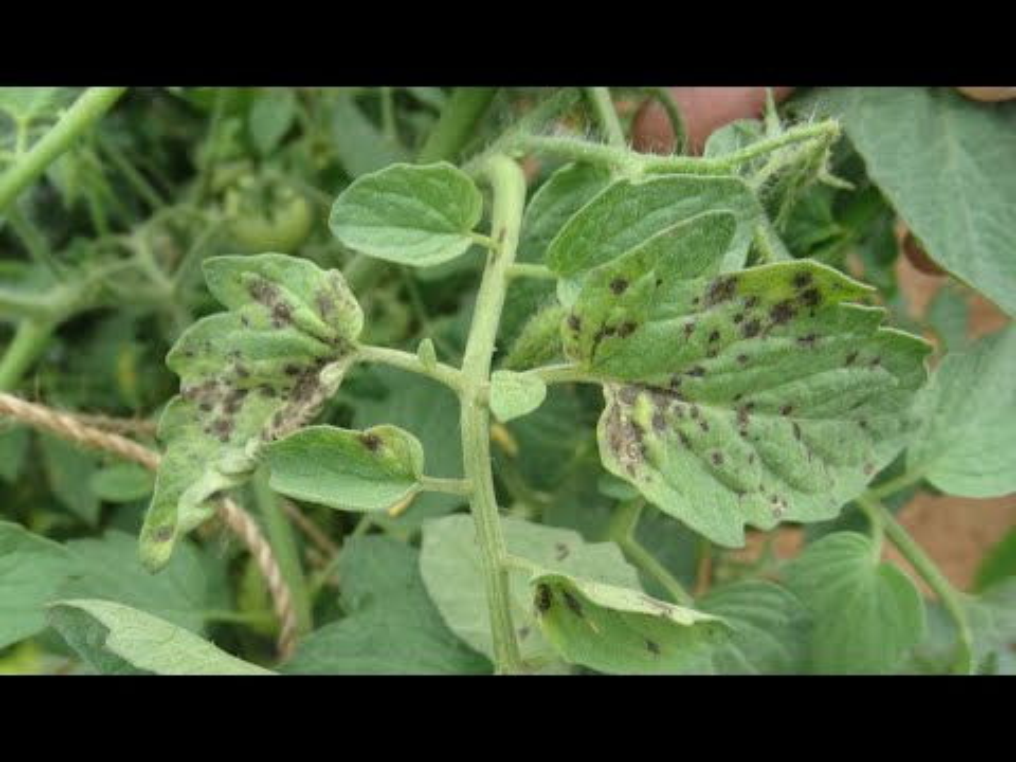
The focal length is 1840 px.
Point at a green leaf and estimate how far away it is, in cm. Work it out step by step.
Location: (739, 382)
Opposite edges: (574, 310), (896, 449)
Apparent size = √((896 − 574)² + (449 − 310)²) = 351 px
Actual size ≈ 7.9 cm
Distance = focal length × actual size ÷ apparent size = 1840 × 7.9 ÷ 351 = 41.4 cm
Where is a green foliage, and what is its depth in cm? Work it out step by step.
Location: (348, 466)
Opposite edges: (269, 464), (422, 468)
Apparent size = √((422 − 269)² + (468 − 464)²) = 153 px
Actual size ≈ 3.4 cm
Distance = focal length × actual size ÷ apparent size = 1840 × 3.4 ÷ 153 = 40.9 cm
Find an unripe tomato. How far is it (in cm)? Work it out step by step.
Location: (267, 216)
Opposite edges: (227, 197), (310, 233)
Apparent size = √((310 − 227)² + (233 − 197)²) = 90 px
Actual size ≈ 3.4 cm
Distance = focal length × actual size ÷ apparent size = 1840 × 3.4 ÷ 90 = 69.5 cm
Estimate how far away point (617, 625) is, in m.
0.393
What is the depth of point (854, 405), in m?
0.428
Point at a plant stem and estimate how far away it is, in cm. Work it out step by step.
Location: (477, 407)
Opposite edges: (494, 157), (498, 669)
Apparent size = √((498 − 494)² + (669 − 157)²) = 512 px
Actual size ≈ 11.5 cm
Distance = focal length × actual size ÷ apparent size = 1840 × 11.5 ÷ 512 = 41.3 cm
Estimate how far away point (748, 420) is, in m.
0.419
